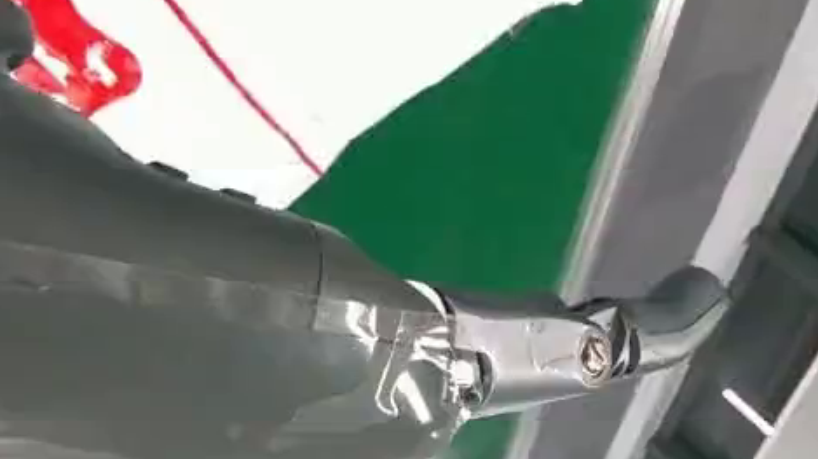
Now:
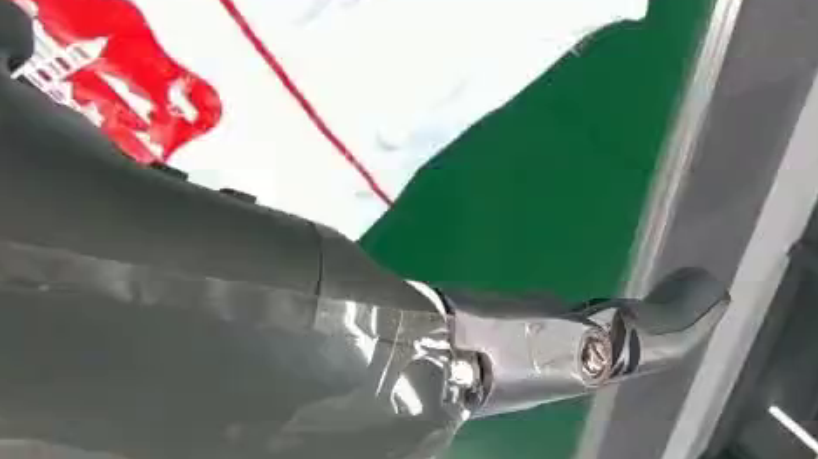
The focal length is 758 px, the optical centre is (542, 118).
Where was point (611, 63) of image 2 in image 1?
[548, 45]
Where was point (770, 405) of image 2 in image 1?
[723, 389]
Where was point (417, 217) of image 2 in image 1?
[349, 188]
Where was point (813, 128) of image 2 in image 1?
[777, 118]
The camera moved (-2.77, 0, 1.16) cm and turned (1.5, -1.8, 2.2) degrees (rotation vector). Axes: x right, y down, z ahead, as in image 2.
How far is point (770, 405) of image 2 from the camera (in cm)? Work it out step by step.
Same point in image 1: (723, 389)
Lens distortion: small
Without the rotation = (723, 389) rotated by (-1.5, 1.8, -2.2) degrees = (761, 406)
Disparity in x = 761 - 770 = -9 px, too small to triangulate
Depth ~ 331.2 cm
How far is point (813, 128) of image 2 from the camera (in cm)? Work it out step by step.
Same point in image 1: (777, 118)
Lens distortion: small
Without the rotation = (777, 118) rotated by (-1.5, 1.8, -2.2) degrees = (804, 128)
Disparity in x = 804 - 813 = -9 px, too small to triangulate
Depth ~ 268.5 cm
